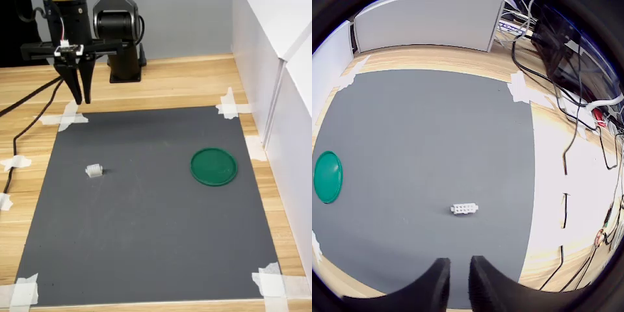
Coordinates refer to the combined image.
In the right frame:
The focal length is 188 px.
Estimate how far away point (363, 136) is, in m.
0.24
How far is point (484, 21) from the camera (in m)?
0.23
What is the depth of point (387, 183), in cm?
22.4
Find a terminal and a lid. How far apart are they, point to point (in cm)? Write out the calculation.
Terminal: at (464, 208), depth ≈ 20.3 cm
Lid: at (328, 177), depth ≈ 21.3 cm
Offset across the image ≈ 21.7 cm
Depth offset = 21.3 − 20.3 = 1.0 cm
Straight-line distance = √(offset across the image² + depth offset²) = √(21.7² + 1.0²) = 21.7 cm
